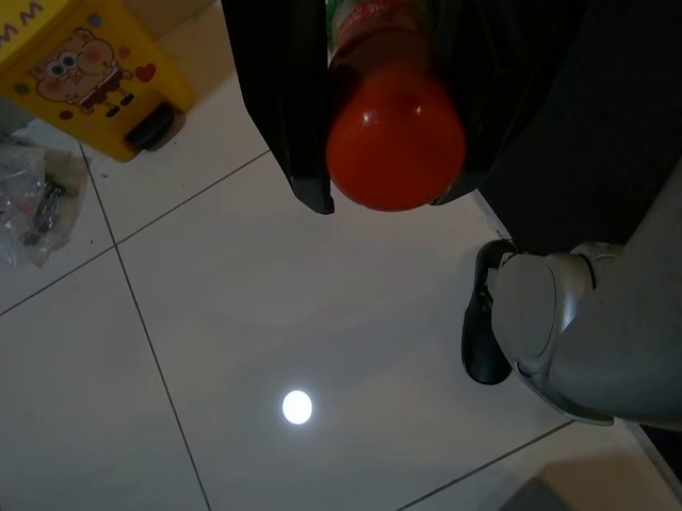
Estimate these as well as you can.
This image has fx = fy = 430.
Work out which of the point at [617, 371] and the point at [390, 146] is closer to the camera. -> the point at [390, 146]
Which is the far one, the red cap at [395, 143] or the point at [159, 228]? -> the point at [159, 228]
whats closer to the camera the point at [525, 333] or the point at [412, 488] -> the point at [525, 333]
